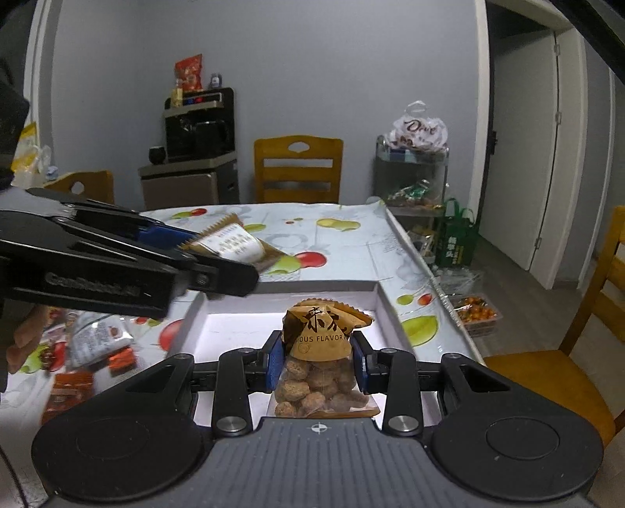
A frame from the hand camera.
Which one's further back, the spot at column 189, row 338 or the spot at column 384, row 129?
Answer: the spot at column 384, row 129
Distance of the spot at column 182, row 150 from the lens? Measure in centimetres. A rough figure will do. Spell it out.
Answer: one hundred thirty-four centimetres
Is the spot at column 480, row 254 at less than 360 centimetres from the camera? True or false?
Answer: true
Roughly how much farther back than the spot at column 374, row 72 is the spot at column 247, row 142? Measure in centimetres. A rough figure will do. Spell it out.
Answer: nineteen centimetres
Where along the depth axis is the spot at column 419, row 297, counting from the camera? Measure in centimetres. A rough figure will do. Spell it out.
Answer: thirty-two centimetres
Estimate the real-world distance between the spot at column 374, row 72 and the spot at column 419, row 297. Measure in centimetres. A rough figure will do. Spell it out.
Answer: one hundred thirty-eight centimetres
